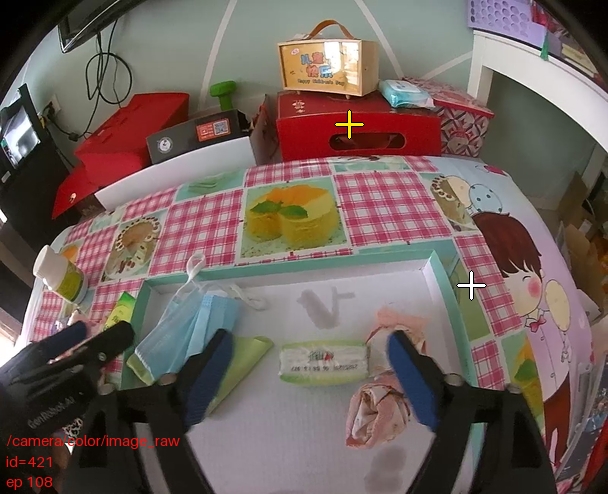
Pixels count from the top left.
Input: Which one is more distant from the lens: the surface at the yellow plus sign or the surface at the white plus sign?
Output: surface at the yellow plus sign
